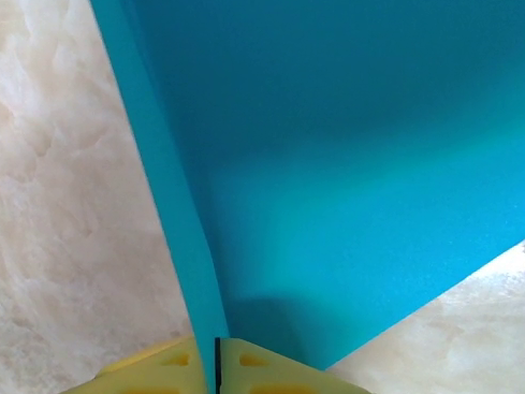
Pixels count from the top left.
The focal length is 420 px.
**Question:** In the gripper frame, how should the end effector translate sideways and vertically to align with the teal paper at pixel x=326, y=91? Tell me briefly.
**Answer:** It's 2.7 centimetres to the right and 5.1 centimetres up.

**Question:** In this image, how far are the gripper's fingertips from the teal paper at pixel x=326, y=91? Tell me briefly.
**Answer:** Something like 6.8 centimetres.

